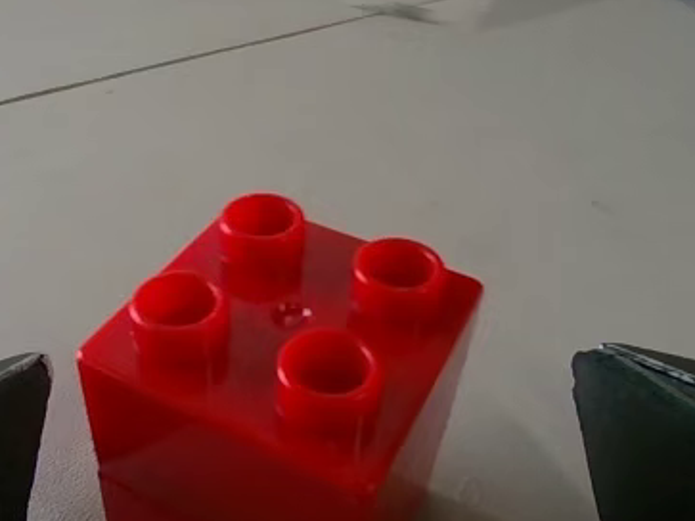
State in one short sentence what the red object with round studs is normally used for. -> It is normally used as a toy for building things by joining it to other bricks.
Looking at this photo, what's the depth of the surface at [598, 445]? I need it in cm. -> About 9.4 centimeters.
What depth would a depth sensor at the camera report for the surface at [274, 294]? I need it in cm. -> About 8.9 centimeters.
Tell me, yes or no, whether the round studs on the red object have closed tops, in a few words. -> No, they are open.
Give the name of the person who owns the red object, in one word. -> Unknown
